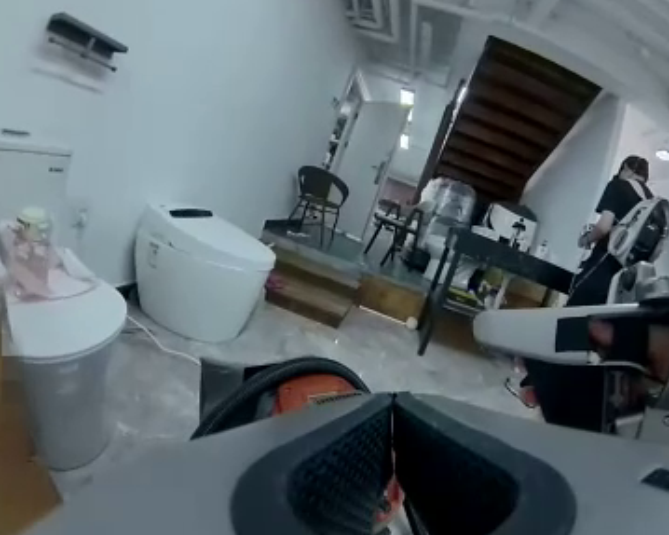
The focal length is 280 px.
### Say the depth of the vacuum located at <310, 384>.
Maybe 21.2 inches.

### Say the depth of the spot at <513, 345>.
Maybe 6.0 inches.

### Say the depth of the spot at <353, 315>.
Maybe 82.4 inches.

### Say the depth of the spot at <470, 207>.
Maybe 112.8 inches.

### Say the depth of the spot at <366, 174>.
Maybe 148.7 inches.

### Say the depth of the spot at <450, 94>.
Maybe 128.7 inches.

